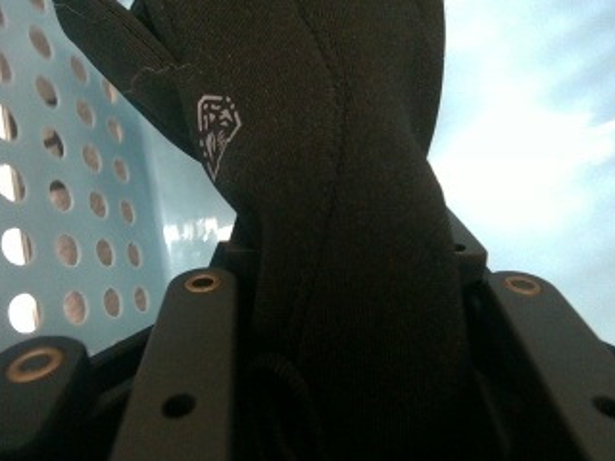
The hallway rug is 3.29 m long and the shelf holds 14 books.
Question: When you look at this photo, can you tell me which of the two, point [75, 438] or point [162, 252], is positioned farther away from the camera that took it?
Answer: Point [162, 252], by depth.

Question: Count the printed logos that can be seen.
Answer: One

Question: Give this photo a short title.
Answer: Dark fabric item and light blue basket

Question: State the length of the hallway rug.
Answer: 3.29 m

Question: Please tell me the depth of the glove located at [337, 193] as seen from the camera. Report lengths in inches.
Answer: That's 2.8 inches.

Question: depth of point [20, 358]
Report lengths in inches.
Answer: Approximately 2.4 inches.

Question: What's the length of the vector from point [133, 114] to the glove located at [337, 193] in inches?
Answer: ~4.8 inches

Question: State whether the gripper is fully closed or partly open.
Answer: Partly open

